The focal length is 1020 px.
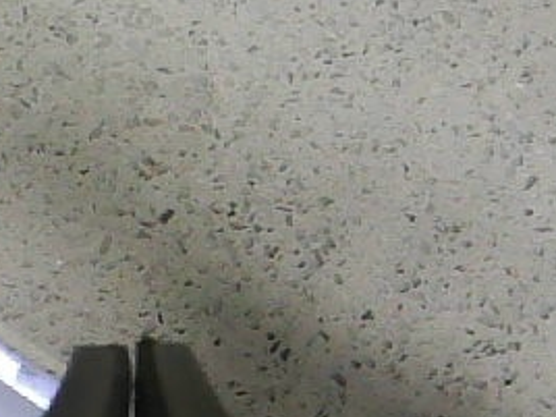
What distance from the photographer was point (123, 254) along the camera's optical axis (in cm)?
21.1

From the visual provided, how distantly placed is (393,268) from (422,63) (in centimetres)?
5.4

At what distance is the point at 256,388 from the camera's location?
0.666ft

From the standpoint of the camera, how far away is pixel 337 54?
242 mm

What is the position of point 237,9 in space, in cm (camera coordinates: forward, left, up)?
(24.5, 1.0, 4.8)

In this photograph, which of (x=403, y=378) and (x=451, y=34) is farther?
(x=451, y=34)

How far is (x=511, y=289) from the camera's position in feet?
0.72

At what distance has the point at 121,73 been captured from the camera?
23.2 cm

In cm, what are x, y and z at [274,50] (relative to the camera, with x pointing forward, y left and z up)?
(24.0, 0.1, 3.7)

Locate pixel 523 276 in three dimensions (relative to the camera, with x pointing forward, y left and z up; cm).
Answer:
(22.2, -5.0, -1.4)

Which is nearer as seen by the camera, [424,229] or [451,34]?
[424,229]

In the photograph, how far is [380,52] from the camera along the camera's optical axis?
9.60 inches

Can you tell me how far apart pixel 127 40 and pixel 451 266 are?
0.09m

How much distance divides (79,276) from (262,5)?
83 mm

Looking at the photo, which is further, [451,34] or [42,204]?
[451,34]

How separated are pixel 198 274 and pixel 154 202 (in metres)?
0.02

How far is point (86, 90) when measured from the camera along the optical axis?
0.23 metres

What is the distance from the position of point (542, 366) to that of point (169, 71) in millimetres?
100

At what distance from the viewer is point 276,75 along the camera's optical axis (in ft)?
0.78

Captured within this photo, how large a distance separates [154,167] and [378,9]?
7.0 cm

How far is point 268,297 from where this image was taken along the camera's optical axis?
21.1 cm
